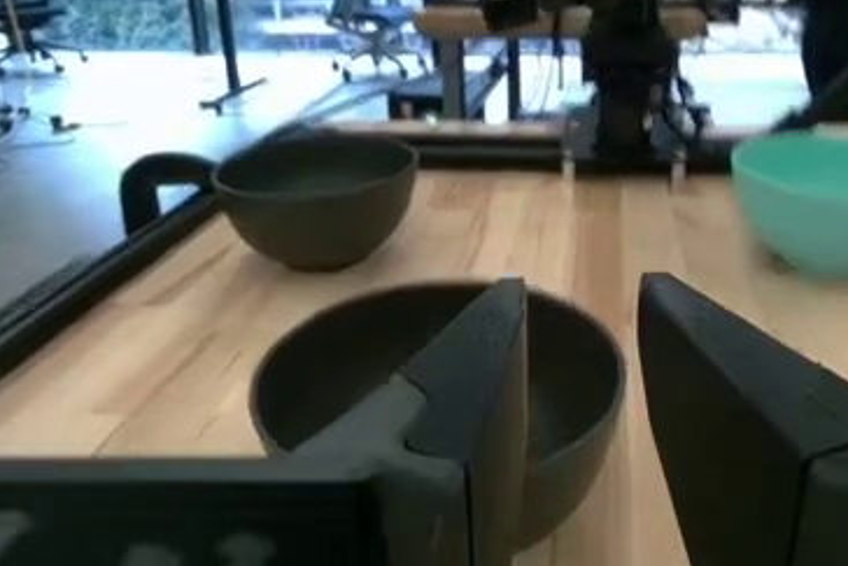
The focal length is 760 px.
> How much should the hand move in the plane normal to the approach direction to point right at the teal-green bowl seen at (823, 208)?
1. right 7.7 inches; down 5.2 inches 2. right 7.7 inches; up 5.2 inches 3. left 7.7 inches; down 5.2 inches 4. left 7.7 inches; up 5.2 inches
1
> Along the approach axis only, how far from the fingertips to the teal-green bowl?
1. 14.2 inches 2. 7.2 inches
1
